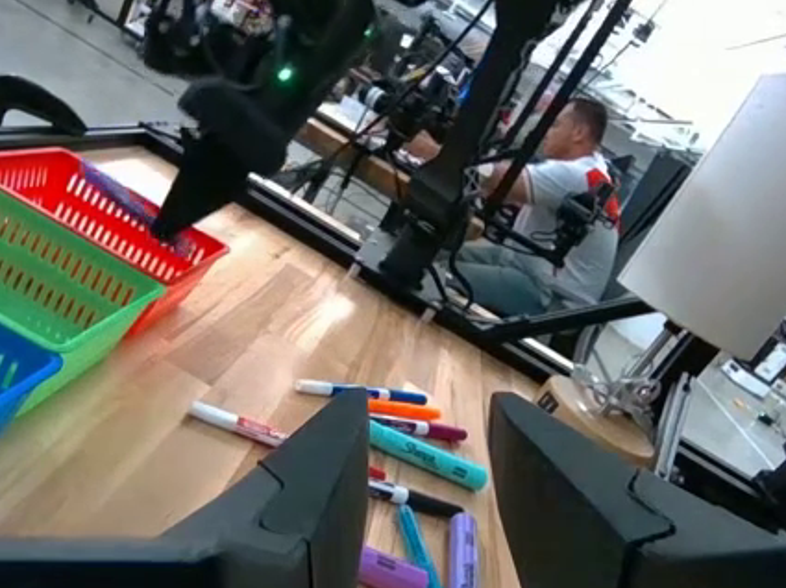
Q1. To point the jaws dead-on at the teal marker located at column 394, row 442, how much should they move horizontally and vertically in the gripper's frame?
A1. Left by 0.4 cm, then down by 18.5 cm

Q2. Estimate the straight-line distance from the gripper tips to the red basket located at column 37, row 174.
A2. About 44.5 cm

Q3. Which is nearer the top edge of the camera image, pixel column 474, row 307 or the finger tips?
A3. Pixel column 474, row 307

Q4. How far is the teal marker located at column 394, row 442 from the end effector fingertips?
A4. About 34.5 cm

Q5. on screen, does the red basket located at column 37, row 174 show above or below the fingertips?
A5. Above

